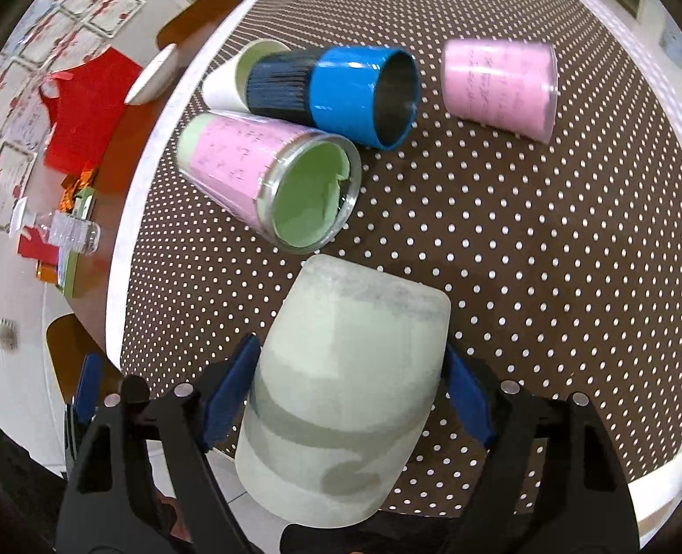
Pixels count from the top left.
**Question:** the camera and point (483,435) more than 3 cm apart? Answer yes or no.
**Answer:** Yes

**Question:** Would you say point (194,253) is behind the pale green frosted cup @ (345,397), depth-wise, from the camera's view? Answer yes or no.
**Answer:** Yes

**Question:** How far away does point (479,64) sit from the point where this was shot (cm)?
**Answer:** Approximately 10.8 cm

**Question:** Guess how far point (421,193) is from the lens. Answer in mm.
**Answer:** Approximately 159 mm

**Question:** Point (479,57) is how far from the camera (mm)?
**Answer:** Approximately 106 mm

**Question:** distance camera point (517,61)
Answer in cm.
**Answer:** Approximately 9.4 cm

